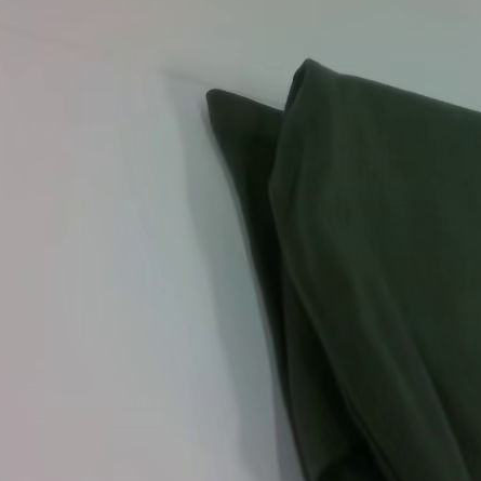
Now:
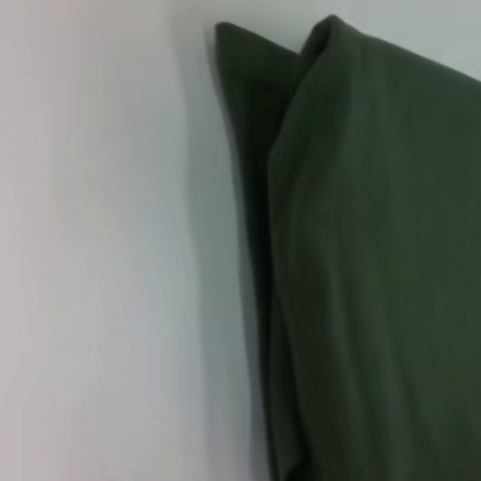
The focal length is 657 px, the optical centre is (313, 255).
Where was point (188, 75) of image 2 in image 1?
[232, 367]
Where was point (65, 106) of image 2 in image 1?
[80, 440]
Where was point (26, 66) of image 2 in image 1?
[37, 399]
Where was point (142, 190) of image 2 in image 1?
out of view
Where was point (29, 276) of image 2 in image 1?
out of view
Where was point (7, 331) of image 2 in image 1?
out of view
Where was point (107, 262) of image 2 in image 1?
out of view
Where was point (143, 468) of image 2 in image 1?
out of view
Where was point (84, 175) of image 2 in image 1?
out of view
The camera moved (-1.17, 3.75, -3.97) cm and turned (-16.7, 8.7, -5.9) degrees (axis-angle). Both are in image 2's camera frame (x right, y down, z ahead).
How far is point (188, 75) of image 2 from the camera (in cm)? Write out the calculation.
In image 1: (232, 367)
Lens distortion: small
With the camera's turn undone = (232, 367) rotated by (16.7, -8.7, 5.9) degrees = (127, 160)
Disparity in y = 160 - 75 = 85 px
Pixels from centre = 160 - 255 = -95 px
Depth = (focal length * move down - pixels from centre * move ahead) / disparity = (657 * 3.75 - (-95) * (-3.97)) / 85 = (2463.75 - 377.15) / 85 = 2086.6 / 85 = 24.5 cm
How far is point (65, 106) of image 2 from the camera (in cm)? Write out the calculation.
In image 1: (80, 440)
Lens distortion: small
With the camera's turn undone = (80, 440) rotated by (16.7, -8.7, 5.9) degrees = (-39, 219)
Disparity in y = 219 - 106 = 113 px
Pixels from centre = 219 - 255 = -36 px
Depth = (focal length * move down - pixels from centre * move ahead) / disparity = (657 * 3.75 - (-36) * (-3.97)) / 113 = (2463.75 - 142.92) / 113 = 2320.83 / 113 = 20.5 cm
